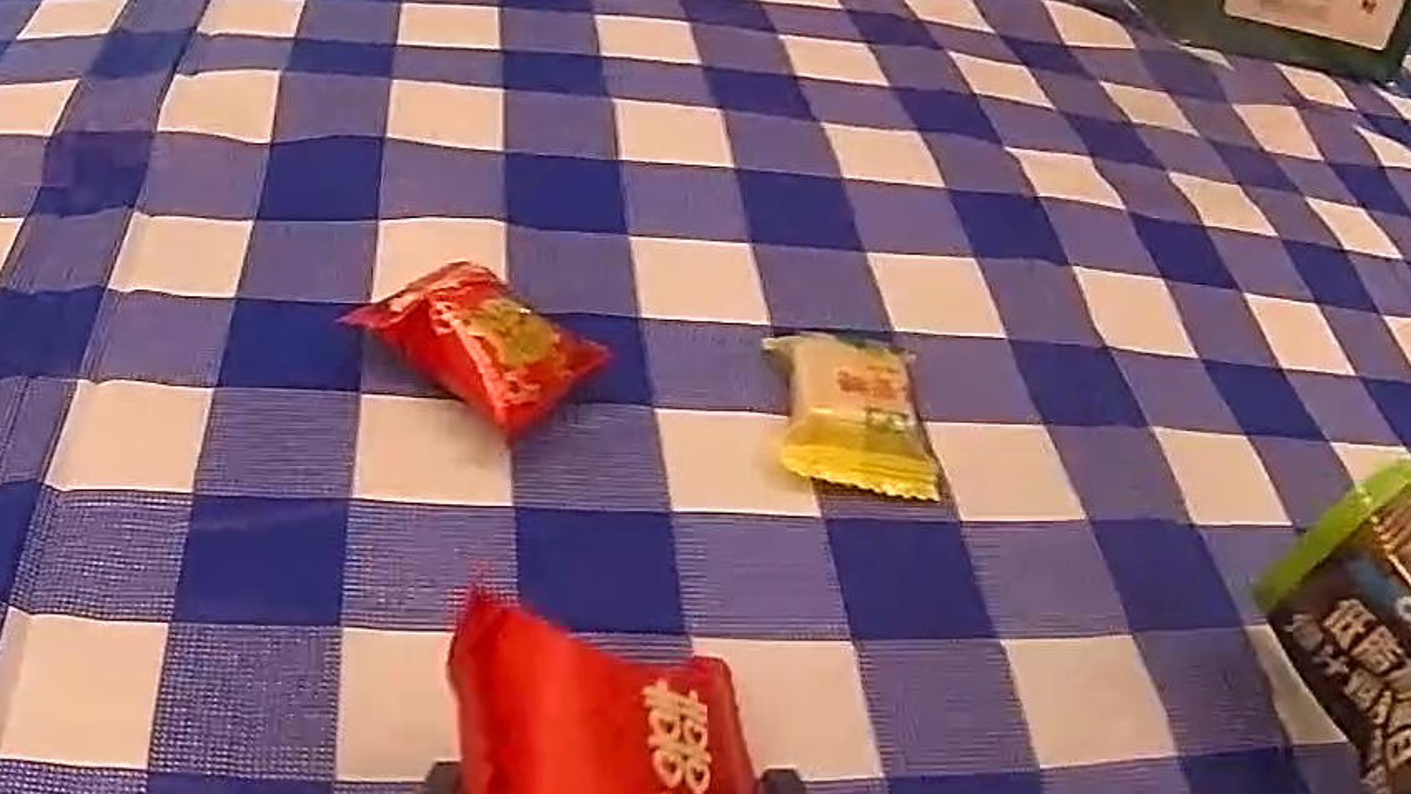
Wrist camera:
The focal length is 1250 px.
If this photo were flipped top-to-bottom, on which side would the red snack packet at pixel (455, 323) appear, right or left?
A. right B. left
B
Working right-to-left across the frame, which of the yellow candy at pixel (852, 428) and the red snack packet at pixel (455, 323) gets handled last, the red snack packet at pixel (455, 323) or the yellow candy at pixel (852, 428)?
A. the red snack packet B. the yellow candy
A
